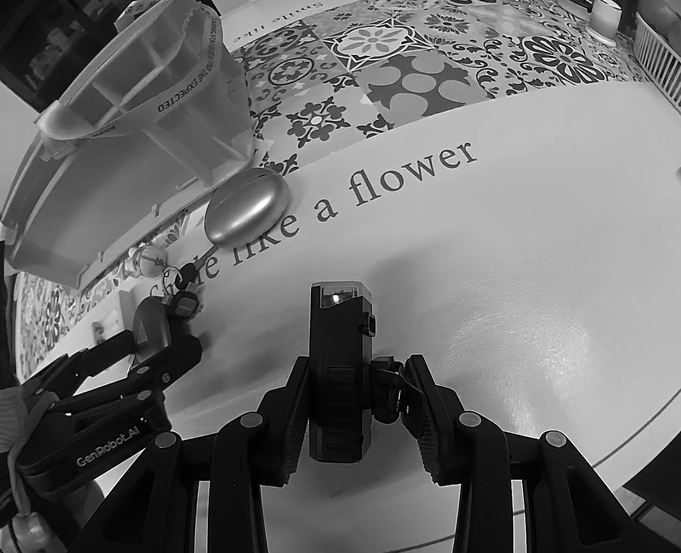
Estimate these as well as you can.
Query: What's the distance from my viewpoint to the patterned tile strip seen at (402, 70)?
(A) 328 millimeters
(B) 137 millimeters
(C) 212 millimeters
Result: C
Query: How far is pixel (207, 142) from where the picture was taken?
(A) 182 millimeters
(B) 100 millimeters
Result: A
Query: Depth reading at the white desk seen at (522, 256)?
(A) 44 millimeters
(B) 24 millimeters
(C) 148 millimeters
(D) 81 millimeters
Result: C
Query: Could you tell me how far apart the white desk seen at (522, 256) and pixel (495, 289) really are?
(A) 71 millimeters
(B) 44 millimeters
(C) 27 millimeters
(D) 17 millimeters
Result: C
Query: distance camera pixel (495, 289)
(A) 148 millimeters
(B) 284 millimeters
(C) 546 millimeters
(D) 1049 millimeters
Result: A
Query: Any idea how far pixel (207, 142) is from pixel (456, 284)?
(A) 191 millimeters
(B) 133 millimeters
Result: A
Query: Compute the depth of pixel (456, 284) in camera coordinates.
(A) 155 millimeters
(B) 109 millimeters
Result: A
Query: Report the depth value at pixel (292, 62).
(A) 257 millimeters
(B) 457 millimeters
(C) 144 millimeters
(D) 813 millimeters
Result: A
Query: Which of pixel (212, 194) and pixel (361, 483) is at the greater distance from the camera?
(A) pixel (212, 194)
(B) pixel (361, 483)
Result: A
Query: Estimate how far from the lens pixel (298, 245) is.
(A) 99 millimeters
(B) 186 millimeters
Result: B
